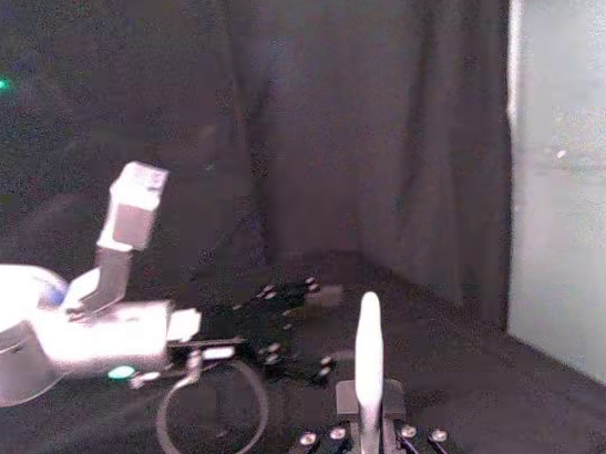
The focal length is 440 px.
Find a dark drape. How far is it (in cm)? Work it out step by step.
Pixel: (372, 66)
Edges: (249, 145), (509, 145)
Size in pixels = 509 − 249 = 260 px
True size ≈ 48.1 cm
Distance = focal length × true size / size in pixels = 440 × 48.1 / 260 = 81.4 cm
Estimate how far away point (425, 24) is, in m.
0.775
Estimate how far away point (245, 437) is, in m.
0.407
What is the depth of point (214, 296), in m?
0.732
